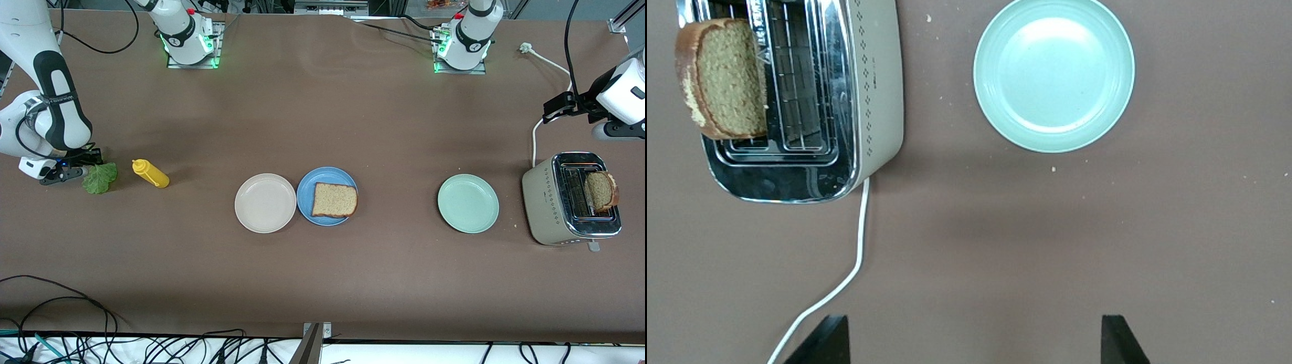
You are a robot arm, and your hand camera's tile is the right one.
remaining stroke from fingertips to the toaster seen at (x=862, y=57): 255 millimeters
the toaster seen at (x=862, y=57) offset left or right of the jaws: left: 125 millimeters
